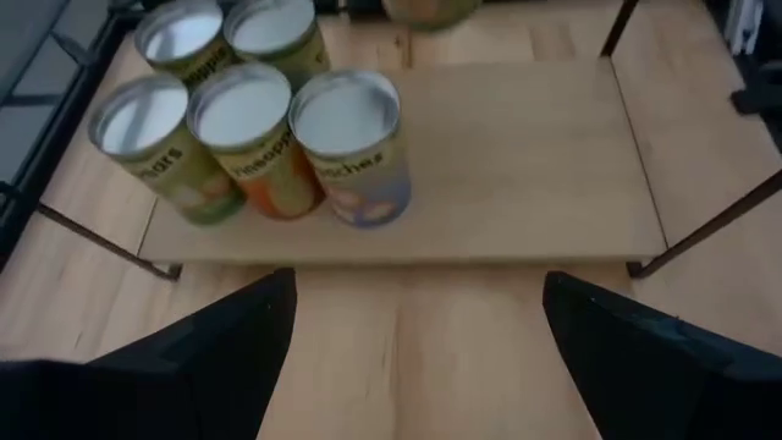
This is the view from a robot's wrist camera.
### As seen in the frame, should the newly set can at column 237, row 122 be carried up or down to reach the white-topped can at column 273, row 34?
Up

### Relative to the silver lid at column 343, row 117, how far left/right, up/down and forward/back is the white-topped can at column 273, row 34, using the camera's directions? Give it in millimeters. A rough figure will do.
56 mm left / 71 mm up / 43 mm forward

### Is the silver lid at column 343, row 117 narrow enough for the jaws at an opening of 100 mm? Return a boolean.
True

